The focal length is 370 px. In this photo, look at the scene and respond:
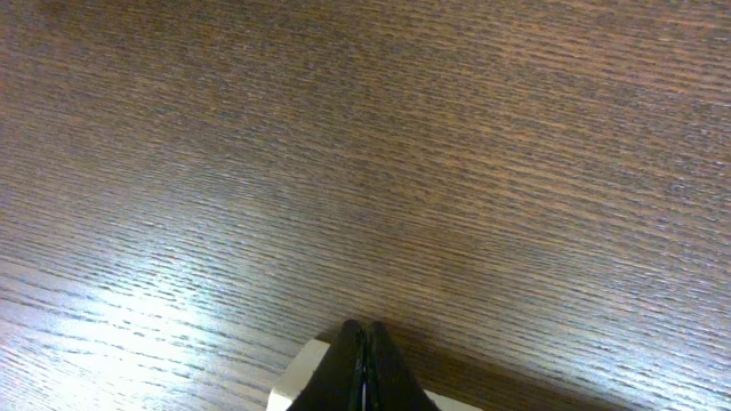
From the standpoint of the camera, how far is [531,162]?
10.3 cm

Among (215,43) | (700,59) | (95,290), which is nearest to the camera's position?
(700,59)

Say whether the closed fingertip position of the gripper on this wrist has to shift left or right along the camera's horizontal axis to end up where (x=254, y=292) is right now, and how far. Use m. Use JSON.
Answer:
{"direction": "left", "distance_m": 0.037}

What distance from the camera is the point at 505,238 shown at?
107 mm

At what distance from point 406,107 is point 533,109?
0.035m

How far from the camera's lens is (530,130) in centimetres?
10.2

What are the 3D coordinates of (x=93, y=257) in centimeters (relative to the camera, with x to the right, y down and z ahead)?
(-10.6, 2.1, 14.4)

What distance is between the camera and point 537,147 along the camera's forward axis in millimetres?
102

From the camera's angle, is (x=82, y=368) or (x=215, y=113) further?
(x=82, y=368)

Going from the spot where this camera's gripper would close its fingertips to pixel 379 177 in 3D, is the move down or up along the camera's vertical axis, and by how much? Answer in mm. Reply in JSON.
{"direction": "up", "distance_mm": 43}

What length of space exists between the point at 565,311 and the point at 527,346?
1.5cm

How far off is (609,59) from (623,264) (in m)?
0.055

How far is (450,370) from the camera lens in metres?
0.115

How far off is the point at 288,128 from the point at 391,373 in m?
0.081

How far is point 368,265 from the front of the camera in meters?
0.118

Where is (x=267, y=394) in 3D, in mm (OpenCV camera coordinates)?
(-34, 68, 132)

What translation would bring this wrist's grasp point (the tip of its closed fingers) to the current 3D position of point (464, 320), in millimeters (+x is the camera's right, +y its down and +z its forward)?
(31, 0, 18)

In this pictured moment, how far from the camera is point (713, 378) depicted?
0.098 metres

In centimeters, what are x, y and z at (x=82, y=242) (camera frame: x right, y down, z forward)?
(-11.0, 1.5, 14.4)

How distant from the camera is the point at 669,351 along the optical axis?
0.100 meters

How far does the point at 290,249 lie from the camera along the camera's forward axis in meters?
0.123

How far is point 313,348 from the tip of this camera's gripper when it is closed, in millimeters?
32

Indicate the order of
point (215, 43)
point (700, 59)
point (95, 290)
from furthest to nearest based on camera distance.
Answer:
1. point (95, 290)
2. point (215, 43)
3. point (700, 59)

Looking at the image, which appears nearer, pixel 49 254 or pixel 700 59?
pixel 700 59

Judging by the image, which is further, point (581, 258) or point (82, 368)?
point (82, 368)

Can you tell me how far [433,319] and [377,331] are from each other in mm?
36

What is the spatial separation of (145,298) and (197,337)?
0.025m
